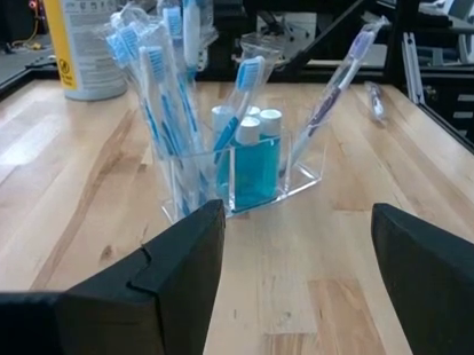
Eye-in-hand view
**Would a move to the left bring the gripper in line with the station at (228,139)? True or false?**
True.

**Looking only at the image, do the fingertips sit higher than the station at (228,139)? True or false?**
False.

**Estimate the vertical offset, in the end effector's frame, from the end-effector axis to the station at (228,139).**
2.0 in down.

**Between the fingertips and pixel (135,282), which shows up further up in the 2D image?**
The fingertips.

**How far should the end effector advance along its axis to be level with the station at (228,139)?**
Approximately 9.1 in.

